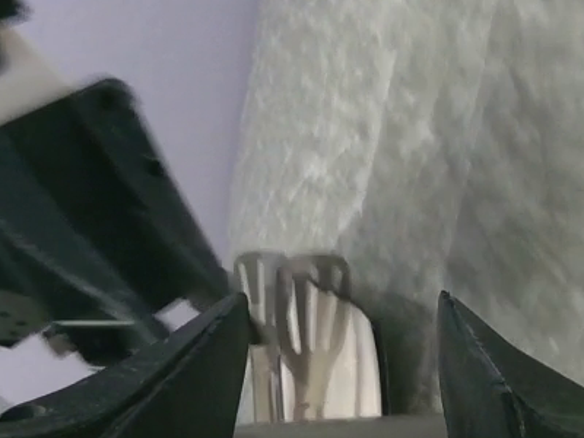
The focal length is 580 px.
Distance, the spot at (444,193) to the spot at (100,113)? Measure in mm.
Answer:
153 millimeters
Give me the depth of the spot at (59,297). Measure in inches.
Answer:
9.3 inches
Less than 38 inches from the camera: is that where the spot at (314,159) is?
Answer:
yes
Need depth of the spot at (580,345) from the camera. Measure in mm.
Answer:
175 millimeters
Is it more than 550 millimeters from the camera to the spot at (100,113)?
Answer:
no
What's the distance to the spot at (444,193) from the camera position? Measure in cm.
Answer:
26.6 centimeters
